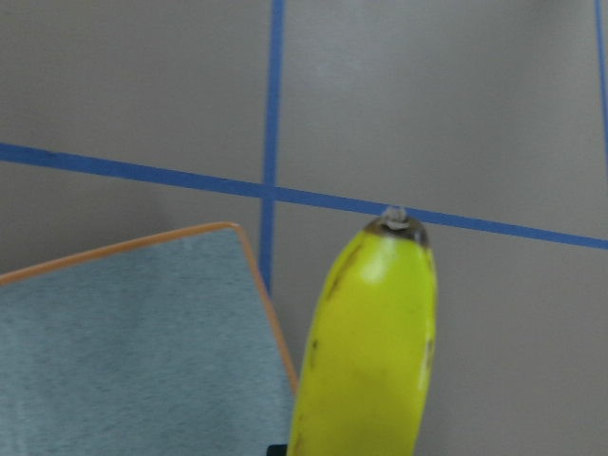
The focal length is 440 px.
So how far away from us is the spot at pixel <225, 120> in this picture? Around 30.7 centimeters
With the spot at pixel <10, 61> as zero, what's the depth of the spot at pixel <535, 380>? Around 15.3 centimeters
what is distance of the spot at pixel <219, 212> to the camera Around 29.9 centimeters
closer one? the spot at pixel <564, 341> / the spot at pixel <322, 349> The spot at pixel <322, 349>
